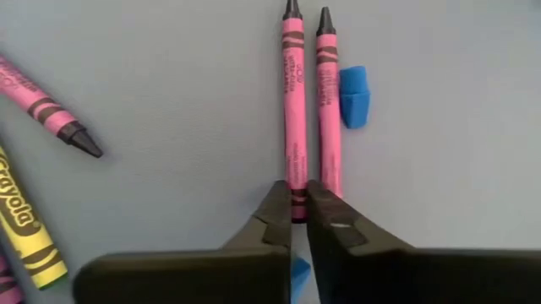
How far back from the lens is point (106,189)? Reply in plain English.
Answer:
Close to 8.8 centimetres.
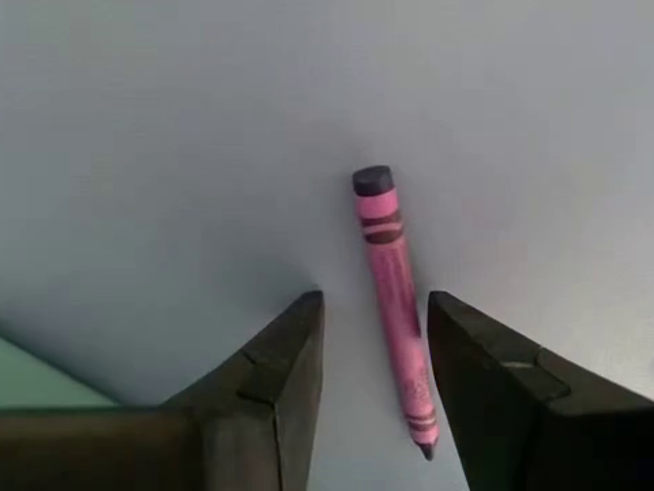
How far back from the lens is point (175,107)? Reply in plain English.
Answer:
Close to 8.0 centimetres.
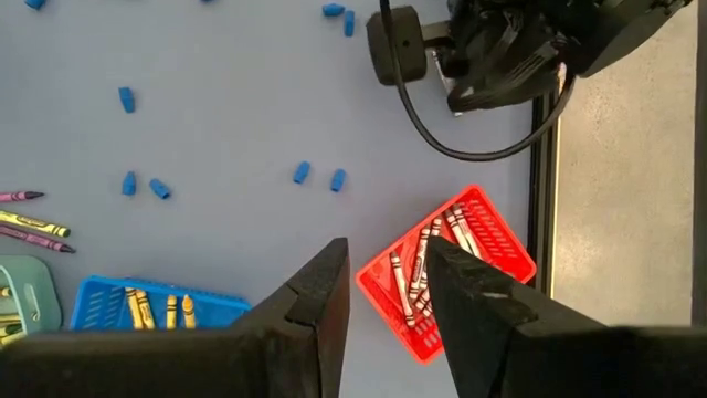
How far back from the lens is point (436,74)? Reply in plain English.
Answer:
Close to 40.8 centimetres.
